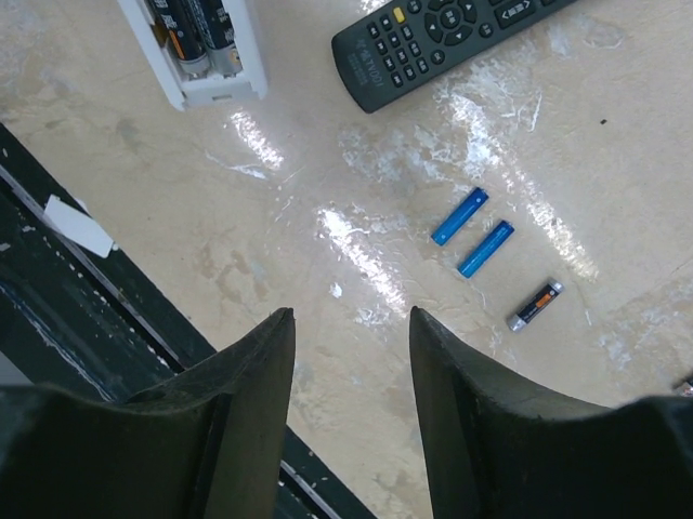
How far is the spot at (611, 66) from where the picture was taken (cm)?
23.9 centimeters.
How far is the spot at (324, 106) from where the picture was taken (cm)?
27.0 centimeters.
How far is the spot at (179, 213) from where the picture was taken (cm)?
30.5 centimeters.
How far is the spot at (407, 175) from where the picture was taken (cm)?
27.3 centimeters.
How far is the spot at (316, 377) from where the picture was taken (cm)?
32.2 centimeters.
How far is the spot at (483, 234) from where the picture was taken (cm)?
27.4 centimeters.
